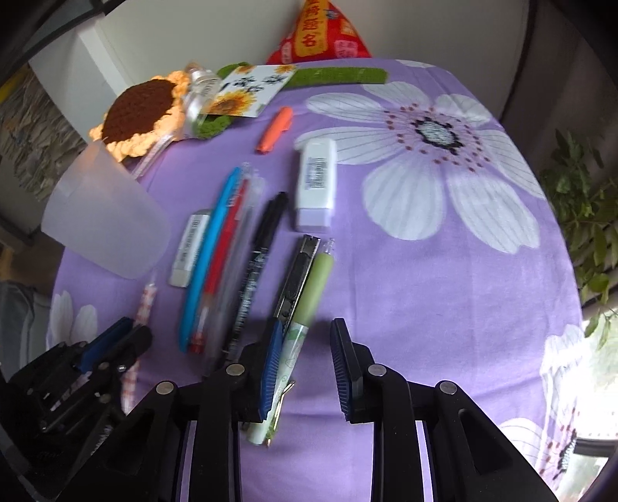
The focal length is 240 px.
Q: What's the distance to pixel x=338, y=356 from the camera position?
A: approx. 9.4 cm
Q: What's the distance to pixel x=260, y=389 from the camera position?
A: approx. 7.0 cm
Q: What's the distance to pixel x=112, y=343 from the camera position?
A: approx. 12.1 cm
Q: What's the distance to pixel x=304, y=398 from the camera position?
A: approx. 11.5 cm
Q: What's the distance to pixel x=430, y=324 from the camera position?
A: approx. 12.0 cm
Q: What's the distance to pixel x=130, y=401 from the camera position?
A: approx. 11.8 cm
